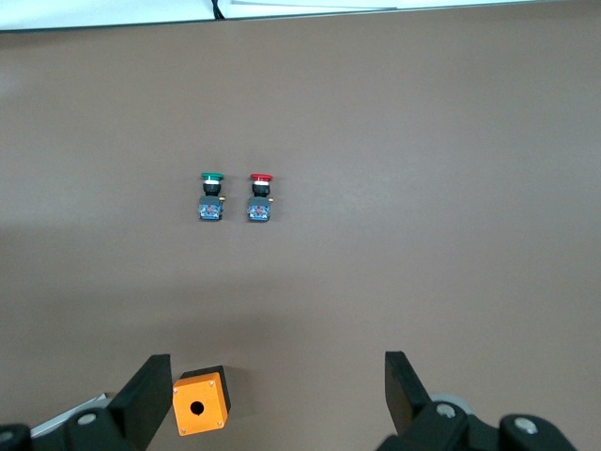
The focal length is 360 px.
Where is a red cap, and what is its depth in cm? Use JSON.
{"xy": [261, 178], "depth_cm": 60.4}
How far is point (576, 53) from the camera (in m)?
0.625
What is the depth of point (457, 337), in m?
0.632
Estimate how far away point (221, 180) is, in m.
0.629
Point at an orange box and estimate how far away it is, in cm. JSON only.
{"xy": [201, 396], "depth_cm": 56.9}
